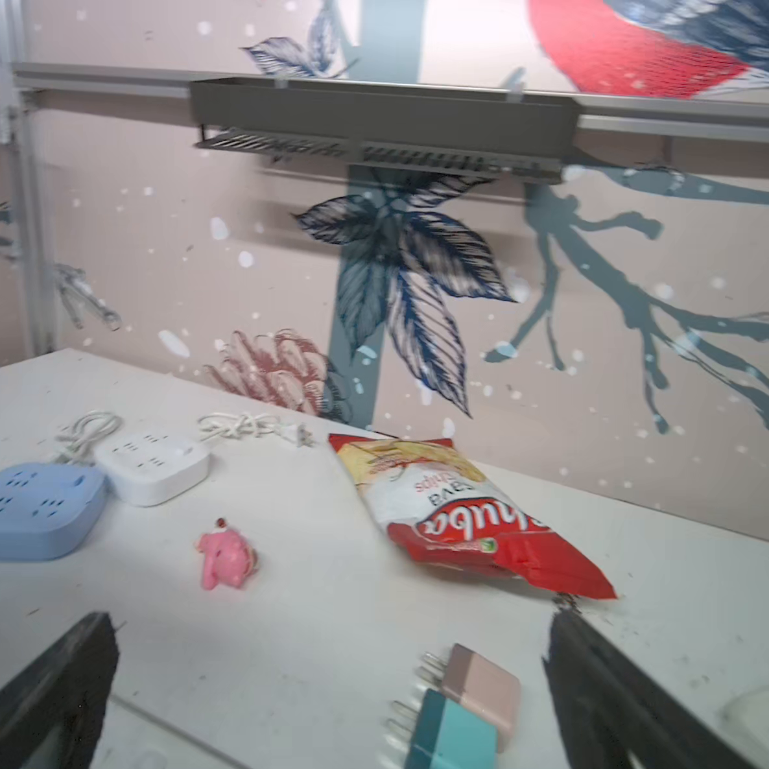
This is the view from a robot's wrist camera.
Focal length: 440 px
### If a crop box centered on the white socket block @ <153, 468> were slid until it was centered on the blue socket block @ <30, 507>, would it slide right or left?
Left.

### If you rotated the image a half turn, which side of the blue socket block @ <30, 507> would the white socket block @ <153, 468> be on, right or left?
Left.

